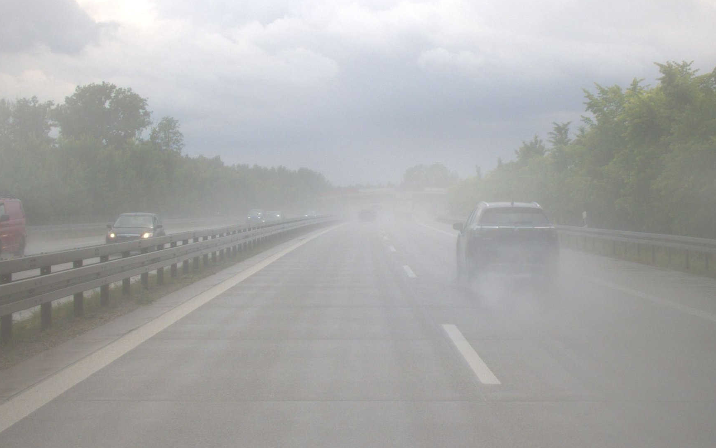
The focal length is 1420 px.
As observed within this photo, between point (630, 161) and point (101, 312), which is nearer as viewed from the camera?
point (101, 312)

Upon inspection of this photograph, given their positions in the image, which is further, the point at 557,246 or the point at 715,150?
the point at 715,150

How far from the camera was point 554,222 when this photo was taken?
24741 millimetres

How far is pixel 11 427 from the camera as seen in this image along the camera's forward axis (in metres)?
9.74

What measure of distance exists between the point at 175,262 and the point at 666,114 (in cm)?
3125

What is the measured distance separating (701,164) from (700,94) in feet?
8.54

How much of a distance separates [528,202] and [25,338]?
11254 mm

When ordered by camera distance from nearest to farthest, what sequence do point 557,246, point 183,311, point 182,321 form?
point 182,321
point 183,311
point 557,246

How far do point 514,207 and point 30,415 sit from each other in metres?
15.5

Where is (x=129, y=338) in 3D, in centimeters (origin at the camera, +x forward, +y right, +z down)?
(1545, -249, 124)

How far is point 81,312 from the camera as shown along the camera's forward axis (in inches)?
780

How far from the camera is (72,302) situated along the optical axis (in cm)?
2097

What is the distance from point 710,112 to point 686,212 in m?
3.28

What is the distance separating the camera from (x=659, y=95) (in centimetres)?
5218

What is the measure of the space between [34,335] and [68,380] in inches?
174

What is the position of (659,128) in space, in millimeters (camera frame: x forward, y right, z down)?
(52888, 11247, -3530)

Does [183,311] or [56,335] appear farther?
[183,311]

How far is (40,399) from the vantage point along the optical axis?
35.8ft

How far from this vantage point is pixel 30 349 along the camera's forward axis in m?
14.8

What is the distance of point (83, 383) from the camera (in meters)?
12.1

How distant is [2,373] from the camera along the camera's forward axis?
497 inches

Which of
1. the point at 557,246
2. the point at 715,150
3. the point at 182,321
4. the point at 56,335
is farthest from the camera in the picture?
the point at 715,150

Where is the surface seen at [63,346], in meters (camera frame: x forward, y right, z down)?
(14.87, -3.07, 1.27)
